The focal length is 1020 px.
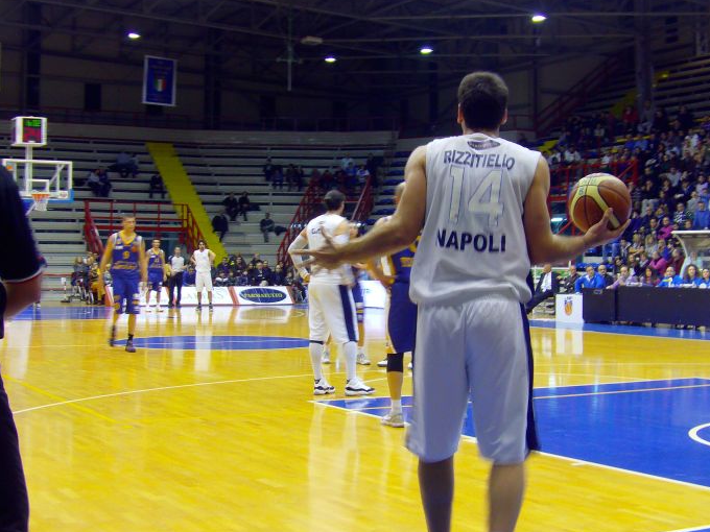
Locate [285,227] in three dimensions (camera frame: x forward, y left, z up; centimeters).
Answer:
(3740, 253, 139)

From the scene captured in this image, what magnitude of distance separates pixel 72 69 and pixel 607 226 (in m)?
38.6

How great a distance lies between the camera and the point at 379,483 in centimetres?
603

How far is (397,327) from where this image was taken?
7.50 m

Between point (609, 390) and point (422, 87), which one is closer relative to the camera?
point (609, 390)

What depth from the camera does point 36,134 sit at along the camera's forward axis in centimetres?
2093

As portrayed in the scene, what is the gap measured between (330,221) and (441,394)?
17.9ft

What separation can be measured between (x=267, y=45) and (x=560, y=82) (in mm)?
11658

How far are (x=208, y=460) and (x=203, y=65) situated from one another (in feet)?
121

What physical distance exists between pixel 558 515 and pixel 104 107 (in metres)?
37.8

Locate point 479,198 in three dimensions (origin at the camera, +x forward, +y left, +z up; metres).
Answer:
(3.70, -0.45, 0.24)

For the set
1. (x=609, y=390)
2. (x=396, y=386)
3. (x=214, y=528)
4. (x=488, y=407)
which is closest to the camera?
(x=488, y=407)

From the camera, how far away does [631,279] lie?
23100mm

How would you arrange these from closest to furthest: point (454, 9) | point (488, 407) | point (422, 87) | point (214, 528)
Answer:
1. point (488, 407)
2. point (214, 528)
3. point (454, 9)
4. point (422, 87)

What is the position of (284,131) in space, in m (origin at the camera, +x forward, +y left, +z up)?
(41.80, 2.87, 5.47)

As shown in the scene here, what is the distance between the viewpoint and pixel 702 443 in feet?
23.8

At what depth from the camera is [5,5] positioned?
3692cm

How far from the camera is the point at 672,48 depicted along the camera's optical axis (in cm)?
3542

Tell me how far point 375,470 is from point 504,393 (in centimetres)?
292

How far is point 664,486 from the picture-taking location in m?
5.89

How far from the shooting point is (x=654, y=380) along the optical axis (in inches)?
443

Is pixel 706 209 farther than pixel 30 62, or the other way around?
pixel 30 62

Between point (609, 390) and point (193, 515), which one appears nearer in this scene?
point (193, 515)
